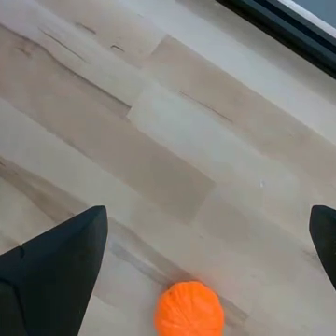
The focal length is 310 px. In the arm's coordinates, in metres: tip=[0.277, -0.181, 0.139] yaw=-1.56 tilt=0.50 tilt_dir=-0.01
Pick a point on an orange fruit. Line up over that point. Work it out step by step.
Orange fruit: pixel (191, 308)
Where the gripper would land: (200, 213)
Offset right in the image ≈ -0.009 m
Offset up in the image ≈ -0.067 m
Image right, in the arm's axes = (cos(yaw), sin(yaw)) = (cos(-1.56), sin(-1.56)) = (0.011, -1.000)
Image up, in the arm's axes = (-sin(yaw), cos(yaw)) = (1.000, 0.011)
Move = offset right * image right + offset up * image up = -0.009 * (0.011, -1.000) + (-0.067) * (1.000, 0.011) = (-0.067, 0.008) m
Target = tip + move = (0.277, -0.181) + (-0.067, 0.008) = (0.210, -0.173) m
Length of the move = sqrt((-0.067)^2 + 0.008^2) = 0.067 m
Lined up already (within 0.02 m)? 0.067 >= 0.02, so no
